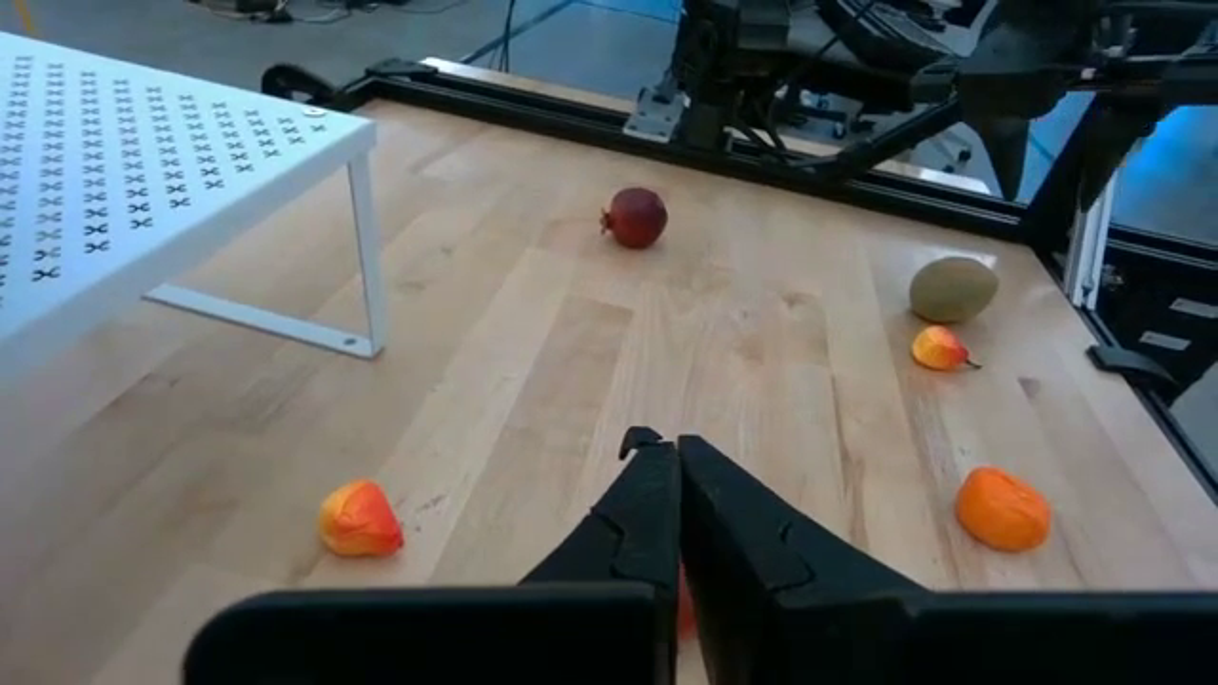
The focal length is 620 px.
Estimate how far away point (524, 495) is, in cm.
30.0
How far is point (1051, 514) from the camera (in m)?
0.342
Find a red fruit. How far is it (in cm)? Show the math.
Location: (636, 217)
Endpoints: (619, 243), (652, 192)
Size in the image = sqrt((652 - 619)^2 + (243 - 192)^2) = 61 px
Real size ≈ 4.8 cm
Depth = focal length * real size / size in the image = 620 * 4.8 / 61 = 48.8 cm
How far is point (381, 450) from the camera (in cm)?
30.9
